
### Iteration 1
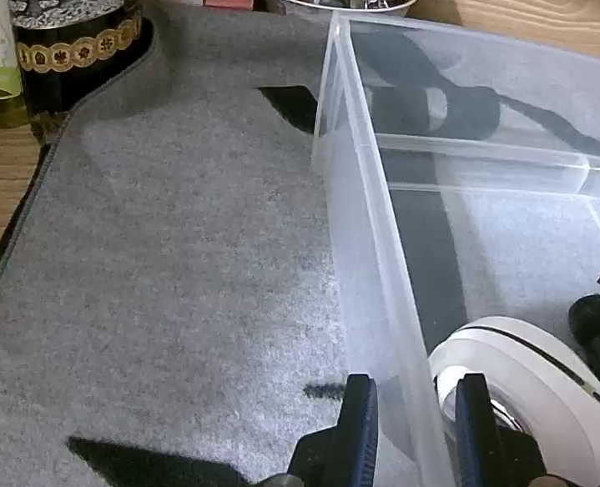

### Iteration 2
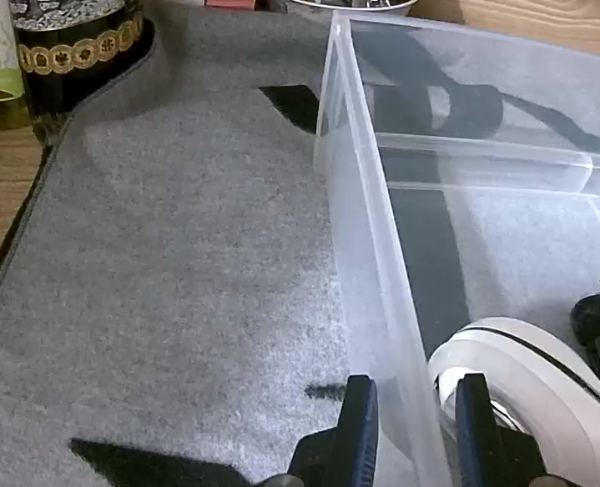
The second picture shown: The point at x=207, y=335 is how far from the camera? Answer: about 17.4 centimetres
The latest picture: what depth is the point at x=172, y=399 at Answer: about 15.6 centimetres
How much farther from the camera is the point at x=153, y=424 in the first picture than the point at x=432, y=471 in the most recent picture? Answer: 7.5 centimetres
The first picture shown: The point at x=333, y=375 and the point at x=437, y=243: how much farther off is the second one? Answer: about 4.2 centimetres
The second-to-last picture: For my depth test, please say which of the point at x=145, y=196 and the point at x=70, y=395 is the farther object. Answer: the point at x=145, y=196
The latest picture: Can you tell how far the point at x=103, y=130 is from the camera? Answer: about 22.8 centimetres
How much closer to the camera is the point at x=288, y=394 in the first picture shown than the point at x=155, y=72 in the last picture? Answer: 8.4 centimetres
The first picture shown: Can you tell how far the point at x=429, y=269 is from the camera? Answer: about 19.8 centimetres
